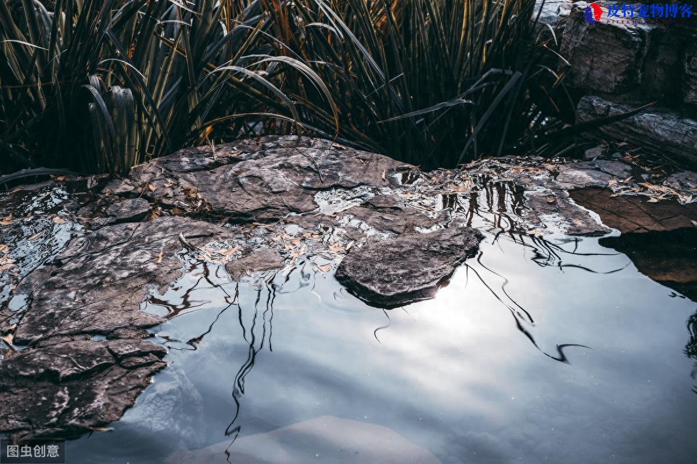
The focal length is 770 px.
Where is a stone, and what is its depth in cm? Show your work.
Position in the image: (107, 277)
Opposite edges: (14, 335), (215, 225)
Size in pixels = sqrt((215 - 14)^2 + (335 - 225)^2) = 229 px
True size: about 55.7 cm
Depth = focal length * true size / size in pixels = 770 * 55.7 / 229 = 187.3 cm
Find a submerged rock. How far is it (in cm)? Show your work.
Position in the image: (407, 265)
Opposite edges: (341, 283), (482, 237)
Size in pixels = sqrt((482 - 341)^2 + (283 - 237)^2) = 148 px
True size: about 36.8 cm
Depth = focal length * true size / size in pixels = 770 * 36.8 / 148 = 191.5 cm
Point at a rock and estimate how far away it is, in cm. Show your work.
Position in the image: (255, 177)
Opposite edges: (111, 188), (402, 165)
Size in pixels = sqrt((402 - 111)^2 + (188 - 165)^2) = 292 px
True size: about 87.5 cm
Depth = focal length * true size / size in pixels = 770 * 87.5 / 292 = 230.7 cm
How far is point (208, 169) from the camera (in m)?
2.338
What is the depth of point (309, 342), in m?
1.711
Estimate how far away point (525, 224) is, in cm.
215.4
